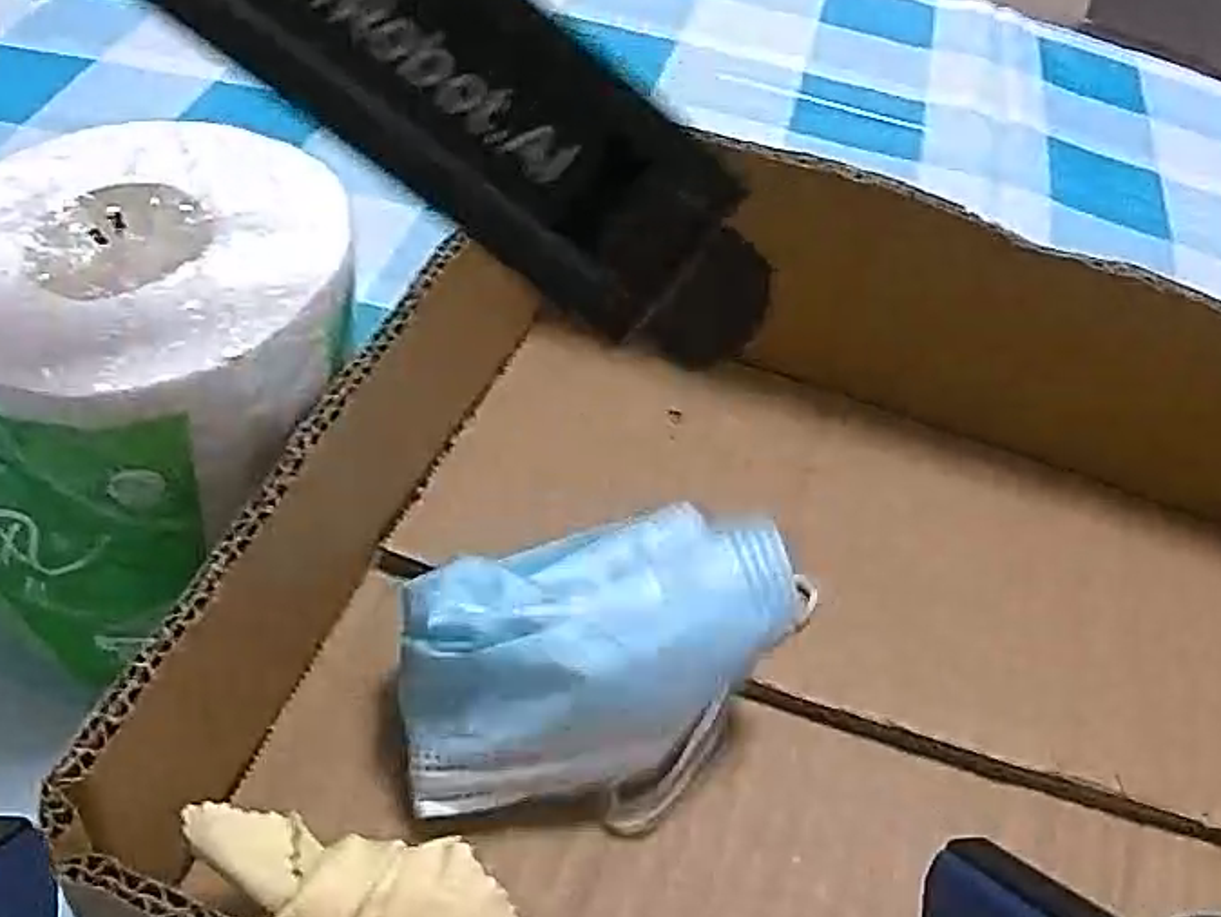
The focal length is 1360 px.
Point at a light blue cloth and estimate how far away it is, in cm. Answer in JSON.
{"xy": [557, 671], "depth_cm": 27.0}
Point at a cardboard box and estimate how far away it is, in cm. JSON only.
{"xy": [1109, 531], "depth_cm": 35.0}
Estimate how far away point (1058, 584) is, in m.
0.34
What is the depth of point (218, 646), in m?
0.25
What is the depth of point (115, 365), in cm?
24.6
